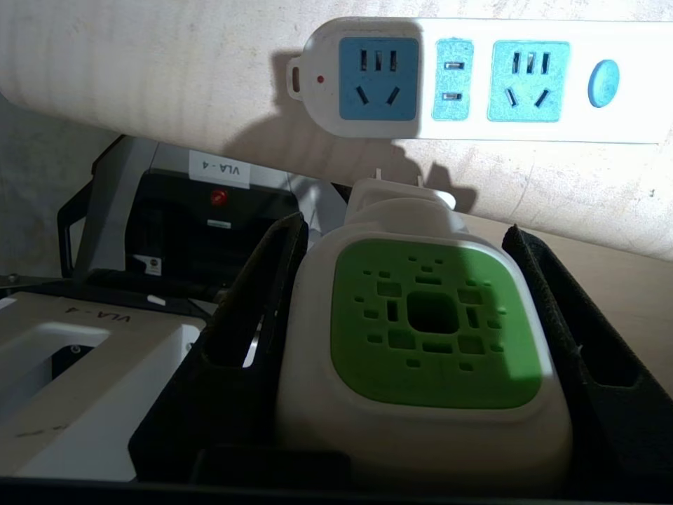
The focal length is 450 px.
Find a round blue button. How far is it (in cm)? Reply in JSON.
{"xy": [606, 74], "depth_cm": 19.2}
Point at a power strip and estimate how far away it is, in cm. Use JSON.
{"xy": [397, 78], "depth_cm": 19.1}
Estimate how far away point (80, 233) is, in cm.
80.2
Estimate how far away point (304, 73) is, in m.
0.20
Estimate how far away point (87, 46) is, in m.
0.21
